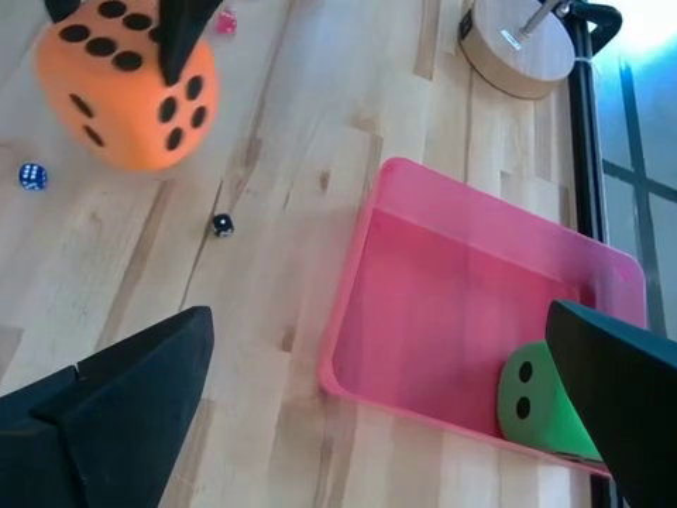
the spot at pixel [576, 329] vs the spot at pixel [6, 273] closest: The spot at pixel [576, 329].
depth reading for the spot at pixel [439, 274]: 41.4 centimeters.
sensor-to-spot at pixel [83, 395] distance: 6.6 centimeters.
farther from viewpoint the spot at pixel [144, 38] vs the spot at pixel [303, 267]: The spot at pixel [303, 267].
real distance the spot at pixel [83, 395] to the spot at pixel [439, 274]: 37.0 centimeters.
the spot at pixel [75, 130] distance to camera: 29.8 centimeters.
